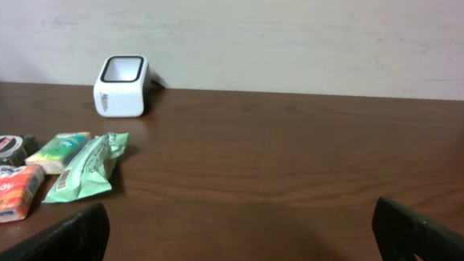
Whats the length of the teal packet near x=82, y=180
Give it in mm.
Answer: 105 millimeters.
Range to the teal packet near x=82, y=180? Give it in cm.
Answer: 29.8 centimeters.
